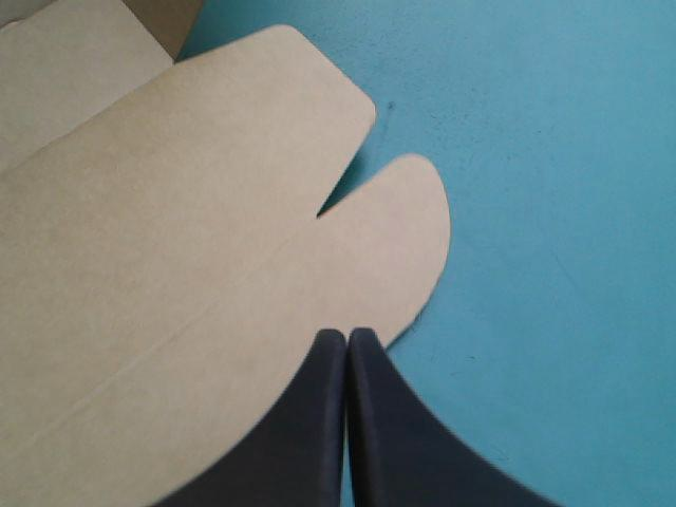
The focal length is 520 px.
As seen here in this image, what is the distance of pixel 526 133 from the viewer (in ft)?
1.522

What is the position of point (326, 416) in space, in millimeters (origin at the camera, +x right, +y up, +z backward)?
(-2, -29, -82)

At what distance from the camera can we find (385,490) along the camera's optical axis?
2.44 inches

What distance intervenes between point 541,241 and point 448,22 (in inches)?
9.79

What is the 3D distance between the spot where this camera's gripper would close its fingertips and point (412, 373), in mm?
245

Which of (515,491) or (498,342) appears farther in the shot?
(498,342)

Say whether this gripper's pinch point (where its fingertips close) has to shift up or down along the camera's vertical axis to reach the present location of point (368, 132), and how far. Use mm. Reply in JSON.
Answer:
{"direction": "up", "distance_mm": 115}

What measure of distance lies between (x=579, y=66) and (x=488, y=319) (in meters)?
0.287

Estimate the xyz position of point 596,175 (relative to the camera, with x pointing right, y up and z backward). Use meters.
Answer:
(0.220, 0.045, -0.448)

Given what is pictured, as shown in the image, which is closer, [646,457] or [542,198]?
[646,457]

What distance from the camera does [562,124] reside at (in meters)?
0.472

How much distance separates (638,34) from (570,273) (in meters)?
0.299

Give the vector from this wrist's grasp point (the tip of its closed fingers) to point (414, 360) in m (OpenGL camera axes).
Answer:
(0.052, -0.058, -0.236)

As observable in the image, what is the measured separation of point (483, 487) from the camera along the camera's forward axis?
6.3 centimetres

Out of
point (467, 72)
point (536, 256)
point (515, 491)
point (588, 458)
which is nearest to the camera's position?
point (515, 491)

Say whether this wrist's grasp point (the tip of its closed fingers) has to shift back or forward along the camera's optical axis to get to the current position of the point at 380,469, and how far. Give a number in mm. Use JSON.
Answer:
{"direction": "back", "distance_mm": 55}

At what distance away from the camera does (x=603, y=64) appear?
20.16 inches

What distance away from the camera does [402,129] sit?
0.455 meters

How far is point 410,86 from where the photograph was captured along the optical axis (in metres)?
0.481

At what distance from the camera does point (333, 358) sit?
102 mm

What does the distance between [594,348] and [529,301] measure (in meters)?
0.053

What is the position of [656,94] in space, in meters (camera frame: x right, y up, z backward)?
(0.302, 0.127, -0.499)

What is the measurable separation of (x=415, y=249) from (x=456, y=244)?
0.033 meters

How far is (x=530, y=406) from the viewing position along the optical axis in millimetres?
350

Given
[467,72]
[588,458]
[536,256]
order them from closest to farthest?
1. [588,458]
2. [536,256]
3. [467,72]

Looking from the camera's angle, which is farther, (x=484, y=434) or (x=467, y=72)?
(x=467, y=72)

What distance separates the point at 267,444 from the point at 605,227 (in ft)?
1.368
